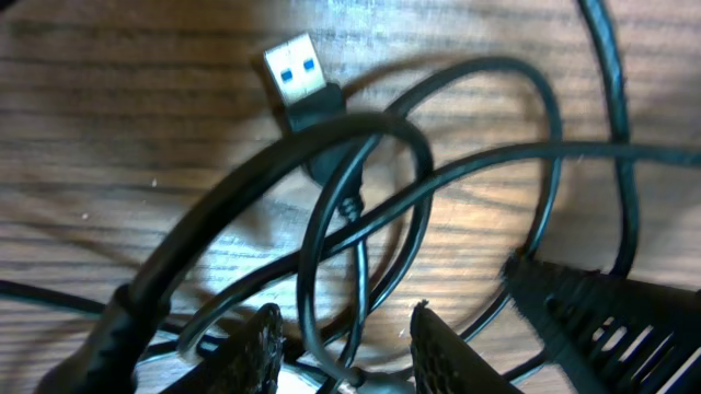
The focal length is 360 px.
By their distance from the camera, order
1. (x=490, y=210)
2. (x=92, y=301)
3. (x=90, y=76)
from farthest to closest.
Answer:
(x=490, y=210) → (x=92, y=301) → (x=90, y=76)

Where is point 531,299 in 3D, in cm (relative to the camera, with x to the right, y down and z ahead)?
(6.7, 3.7, 13.1)

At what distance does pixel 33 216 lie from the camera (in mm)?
88

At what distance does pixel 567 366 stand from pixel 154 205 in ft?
0.455

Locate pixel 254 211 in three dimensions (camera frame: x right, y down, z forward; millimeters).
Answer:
(-28, 4, 102)

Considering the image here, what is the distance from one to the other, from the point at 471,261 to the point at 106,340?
114mm

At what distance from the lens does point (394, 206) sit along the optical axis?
0.097 m

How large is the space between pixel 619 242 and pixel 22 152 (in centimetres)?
20.6

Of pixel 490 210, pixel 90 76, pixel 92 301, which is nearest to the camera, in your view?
pixel 90 76

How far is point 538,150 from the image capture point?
0.110m

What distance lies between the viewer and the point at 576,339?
118 mm

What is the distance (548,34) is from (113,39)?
0.111 m

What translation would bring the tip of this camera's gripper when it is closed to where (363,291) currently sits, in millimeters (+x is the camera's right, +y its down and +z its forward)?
(5, -3, 22)

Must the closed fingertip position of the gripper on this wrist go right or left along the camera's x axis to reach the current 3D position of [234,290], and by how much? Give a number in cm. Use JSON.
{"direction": "left", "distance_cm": 3.2}

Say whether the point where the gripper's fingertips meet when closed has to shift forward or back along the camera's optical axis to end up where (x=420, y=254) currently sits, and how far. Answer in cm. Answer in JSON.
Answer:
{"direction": "forward", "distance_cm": 3.0}

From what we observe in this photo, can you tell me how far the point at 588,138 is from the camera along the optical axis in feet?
0.399

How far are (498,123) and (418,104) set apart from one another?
2.8 cm

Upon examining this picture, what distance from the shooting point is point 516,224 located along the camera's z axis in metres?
0.131

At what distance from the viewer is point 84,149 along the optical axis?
0.276 ft

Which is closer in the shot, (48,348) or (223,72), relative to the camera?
(223,72)

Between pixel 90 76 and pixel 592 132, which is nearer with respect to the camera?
pixel 90 76

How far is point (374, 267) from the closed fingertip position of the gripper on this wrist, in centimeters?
3.1

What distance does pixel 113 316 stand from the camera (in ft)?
0.206

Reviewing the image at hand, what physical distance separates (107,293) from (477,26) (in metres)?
0.128

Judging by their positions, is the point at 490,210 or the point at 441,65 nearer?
the point at 441,65

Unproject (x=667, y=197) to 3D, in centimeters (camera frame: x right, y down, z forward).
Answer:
(13.1, 0.0, 14.6)

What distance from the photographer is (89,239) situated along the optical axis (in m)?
0.094
